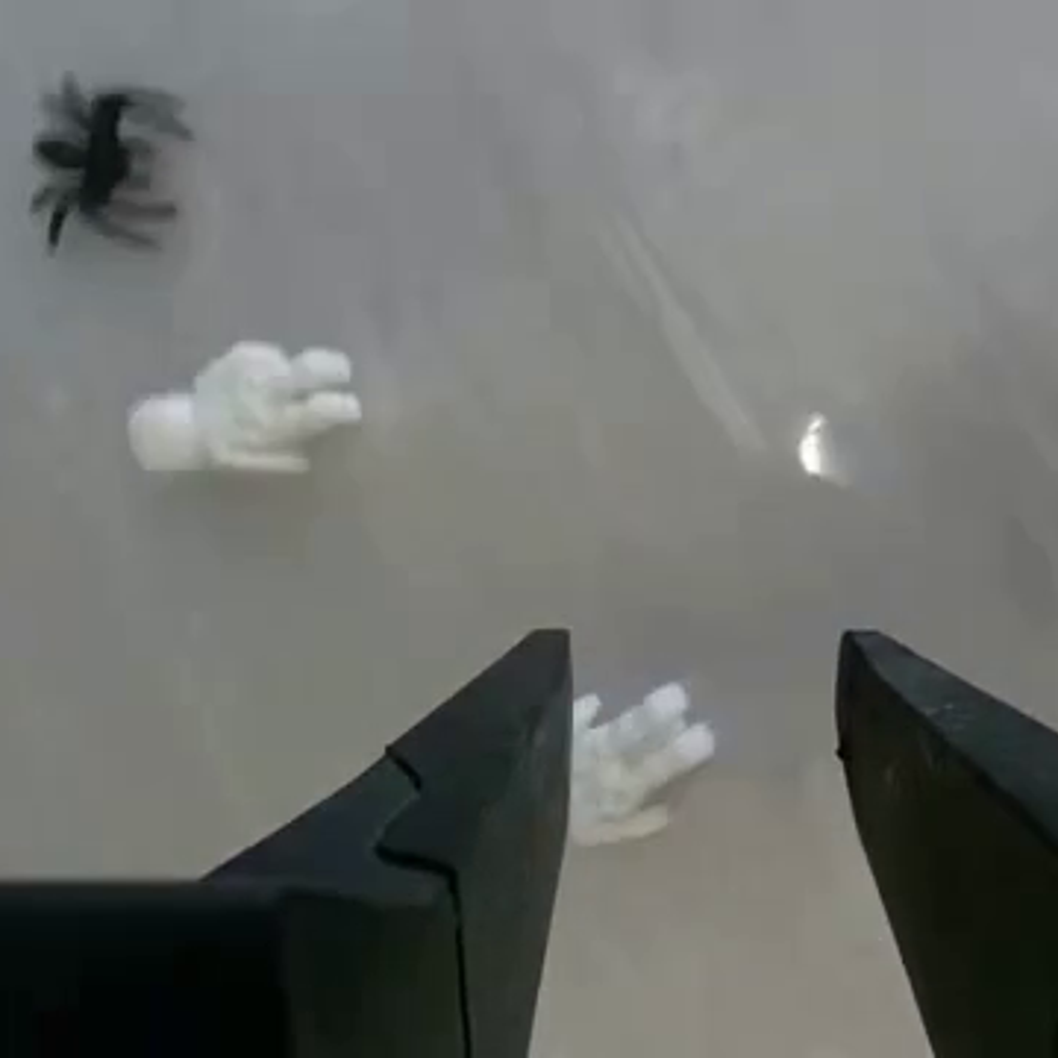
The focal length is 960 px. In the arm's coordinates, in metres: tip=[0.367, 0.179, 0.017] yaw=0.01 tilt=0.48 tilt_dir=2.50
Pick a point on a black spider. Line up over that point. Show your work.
Black spider: pixel (98, 160)
Where the gripper would land: (764, 662)
Offset right in the image ≈ -0.109 m
Offset up in the image ≈ 0.074 m
Image right, in the arm's axes = (cos(yaw), sin(yaw)) = (cos(0.01), sin(0.01)) = (1.000, 0.010)
Image up, in the arm's axes = (-sin(yaw), cos(yaw)) = (-0.010, 1.000)
Move = offset right × image right + offset up × image up = -0.109 × (1.000, 0.010) + 0.074 × (-0.010, 1.000) = (-0.110, 0.073) m
Target = tip + move = (0.367, 0.179) + (-0.110, 0.073) = (0.257, 0.252) m
Length of the move = √((-0.110)² + 0.073²) = 0.132 m
Lined up before the move (within 0.02 m)? 0.132 ≥ 0.02, so no
